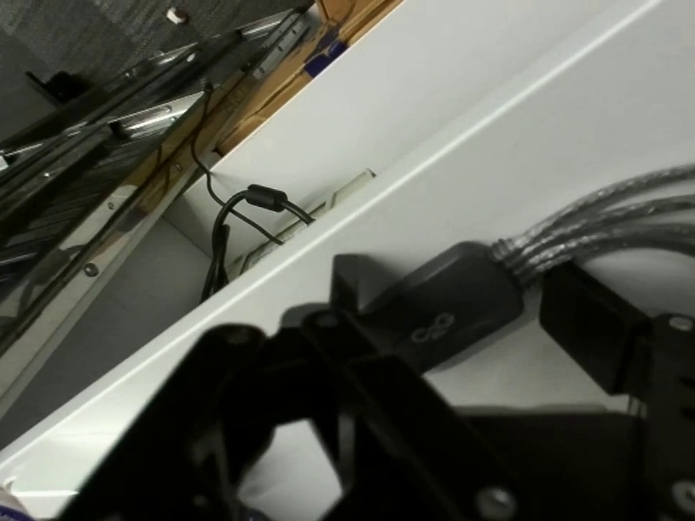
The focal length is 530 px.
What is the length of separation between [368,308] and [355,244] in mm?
21

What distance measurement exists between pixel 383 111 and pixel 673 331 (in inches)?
14.56

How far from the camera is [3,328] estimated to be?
32.4 centimetres

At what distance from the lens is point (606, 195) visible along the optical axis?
0.477ft

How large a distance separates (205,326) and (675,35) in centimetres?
16.3

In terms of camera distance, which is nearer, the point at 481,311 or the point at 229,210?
the point at 481,311

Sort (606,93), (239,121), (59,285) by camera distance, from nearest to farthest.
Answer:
(606,93), (59,285), (239,121)

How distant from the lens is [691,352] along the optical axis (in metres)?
0.103

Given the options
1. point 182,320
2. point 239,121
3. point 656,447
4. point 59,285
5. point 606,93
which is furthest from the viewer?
point 239,121

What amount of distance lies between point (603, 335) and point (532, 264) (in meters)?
0.033

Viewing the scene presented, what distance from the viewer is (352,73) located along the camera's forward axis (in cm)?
44.1

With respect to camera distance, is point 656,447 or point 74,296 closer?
point 656,447

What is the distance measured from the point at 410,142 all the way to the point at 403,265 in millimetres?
320

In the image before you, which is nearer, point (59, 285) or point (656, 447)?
point (656, 447)

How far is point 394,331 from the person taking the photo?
0.166 metres

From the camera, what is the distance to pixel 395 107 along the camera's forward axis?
1.480 feet

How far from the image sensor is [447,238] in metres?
0.160

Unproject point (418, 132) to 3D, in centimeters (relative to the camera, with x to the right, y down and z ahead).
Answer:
(6.2, -11.2, 46.0)

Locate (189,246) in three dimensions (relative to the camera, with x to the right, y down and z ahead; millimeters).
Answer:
(-158, -14, 542)

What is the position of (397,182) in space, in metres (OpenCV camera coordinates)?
(0.015, -0.022, 0.153)

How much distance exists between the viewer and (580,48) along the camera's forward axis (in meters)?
0.131

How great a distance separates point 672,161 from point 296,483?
0.184 m

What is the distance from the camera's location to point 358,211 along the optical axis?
15.9 cm
